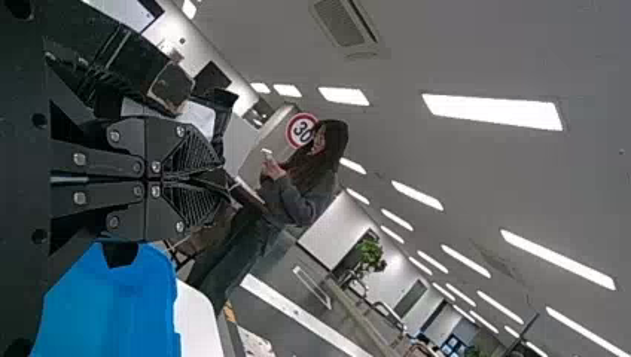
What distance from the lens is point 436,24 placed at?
2.38m

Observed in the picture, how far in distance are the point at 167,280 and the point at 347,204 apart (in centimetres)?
714.2

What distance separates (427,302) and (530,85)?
6.10 metres

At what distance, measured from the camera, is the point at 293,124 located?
3.91 m

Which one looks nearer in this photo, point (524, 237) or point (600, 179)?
point (600, 179)

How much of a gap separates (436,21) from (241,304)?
297.5 cm

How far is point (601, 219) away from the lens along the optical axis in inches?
104.98

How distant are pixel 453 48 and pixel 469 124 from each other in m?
0.85

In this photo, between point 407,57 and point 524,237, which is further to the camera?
point 524,237

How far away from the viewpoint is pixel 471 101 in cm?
269.1

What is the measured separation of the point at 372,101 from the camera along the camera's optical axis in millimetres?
4055

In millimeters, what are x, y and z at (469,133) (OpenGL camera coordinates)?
(1452, 430, -3127)

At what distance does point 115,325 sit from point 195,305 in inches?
9.43

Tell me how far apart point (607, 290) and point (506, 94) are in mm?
2728

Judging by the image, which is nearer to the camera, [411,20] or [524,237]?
[411,20]

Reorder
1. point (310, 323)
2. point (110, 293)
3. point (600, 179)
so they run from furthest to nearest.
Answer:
point (310, 323) → point (600, 179) → point (110, 293)

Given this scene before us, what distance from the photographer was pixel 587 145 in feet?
7.26

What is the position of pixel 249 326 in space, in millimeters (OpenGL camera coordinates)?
(-625, -1322, -2844)

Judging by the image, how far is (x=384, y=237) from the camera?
24.658 ft

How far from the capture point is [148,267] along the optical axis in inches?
22.10

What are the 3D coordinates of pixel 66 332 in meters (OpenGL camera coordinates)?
(-0.327, -0.200, -0.413)

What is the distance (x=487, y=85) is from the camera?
2484 mm

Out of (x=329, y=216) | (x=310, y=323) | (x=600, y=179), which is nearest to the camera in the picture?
(x=600, y=179)
